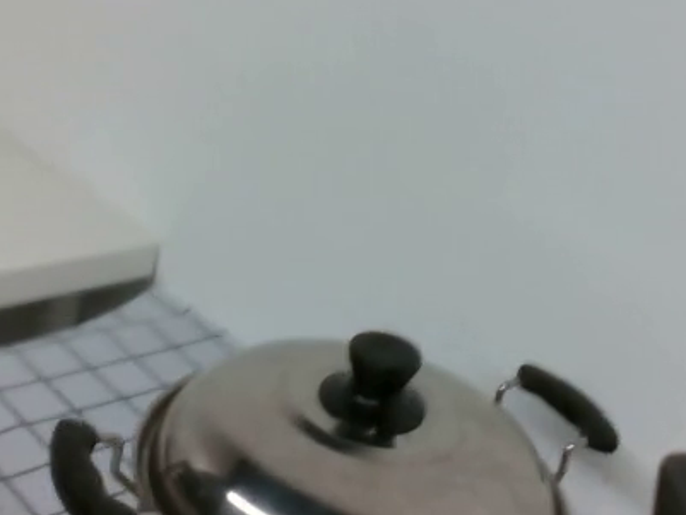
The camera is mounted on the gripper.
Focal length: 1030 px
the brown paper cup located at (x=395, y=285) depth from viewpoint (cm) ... no brown paper cup in view
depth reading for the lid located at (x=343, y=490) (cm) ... 47
